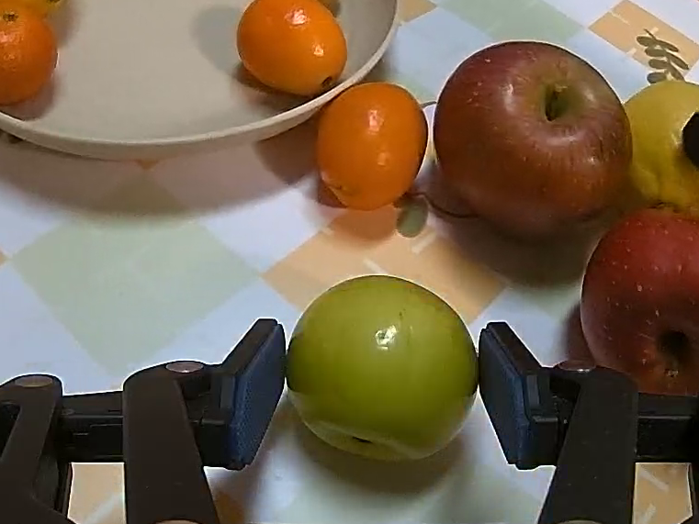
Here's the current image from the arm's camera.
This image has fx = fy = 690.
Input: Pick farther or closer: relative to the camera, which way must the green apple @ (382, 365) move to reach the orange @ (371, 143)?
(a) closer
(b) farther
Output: b
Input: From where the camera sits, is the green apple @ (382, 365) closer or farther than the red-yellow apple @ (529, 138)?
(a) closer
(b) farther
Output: a
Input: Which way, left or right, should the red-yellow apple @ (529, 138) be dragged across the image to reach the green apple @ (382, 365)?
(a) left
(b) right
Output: a
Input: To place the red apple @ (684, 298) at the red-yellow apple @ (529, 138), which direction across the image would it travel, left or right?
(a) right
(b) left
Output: b
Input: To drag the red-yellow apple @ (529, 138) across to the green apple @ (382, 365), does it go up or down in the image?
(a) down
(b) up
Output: a
